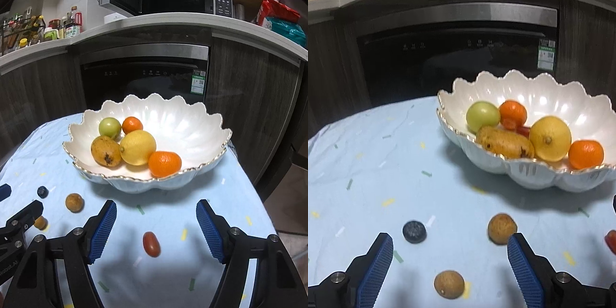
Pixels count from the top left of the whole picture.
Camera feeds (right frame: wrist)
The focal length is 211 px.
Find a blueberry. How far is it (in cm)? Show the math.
Position in the image: (414, 232)
Opposite edges: (410, 220), (418, 243)
Span in the image = √((418 − 410)² + (243 − 220)²) = 24 px
True span ≈ 2.2 cm
Distance = focal length × true span / span in the image = 211 × 2.2 / 24 = 19.3 cm
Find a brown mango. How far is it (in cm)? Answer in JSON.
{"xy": [504, 146], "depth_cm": 21.7}
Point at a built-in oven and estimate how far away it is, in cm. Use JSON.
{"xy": [452, 49], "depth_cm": 48.2}
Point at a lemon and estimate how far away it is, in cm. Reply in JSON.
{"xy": [550, 138], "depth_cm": 19.9}
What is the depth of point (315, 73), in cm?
44.2
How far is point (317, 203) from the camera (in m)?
0.220
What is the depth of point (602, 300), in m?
0.059
